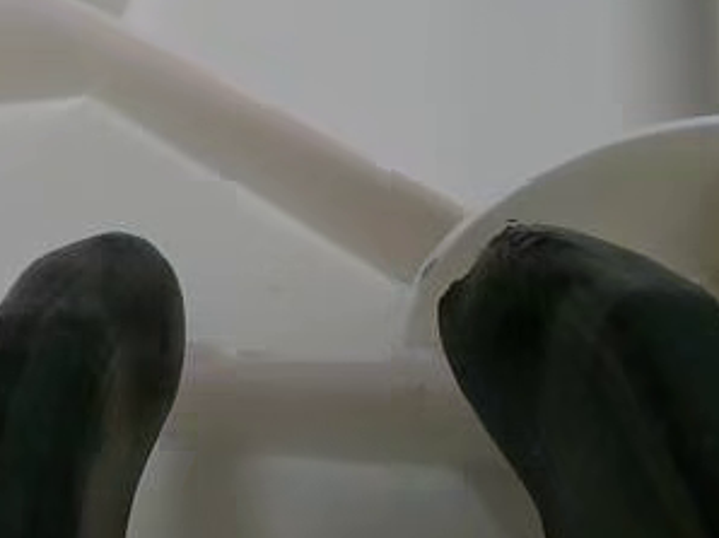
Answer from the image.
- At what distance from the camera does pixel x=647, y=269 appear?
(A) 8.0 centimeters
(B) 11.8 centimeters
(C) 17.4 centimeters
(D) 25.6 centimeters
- A
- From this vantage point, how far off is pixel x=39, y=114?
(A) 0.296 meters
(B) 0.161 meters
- B
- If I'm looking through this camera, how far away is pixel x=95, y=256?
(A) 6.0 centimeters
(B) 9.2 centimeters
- B
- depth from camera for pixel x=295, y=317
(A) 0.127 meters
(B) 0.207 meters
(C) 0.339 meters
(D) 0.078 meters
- A
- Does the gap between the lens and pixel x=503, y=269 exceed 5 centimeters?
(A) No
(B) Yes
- B
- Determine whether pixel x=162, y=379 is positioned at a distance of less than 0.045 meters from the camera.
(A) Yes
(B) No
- B
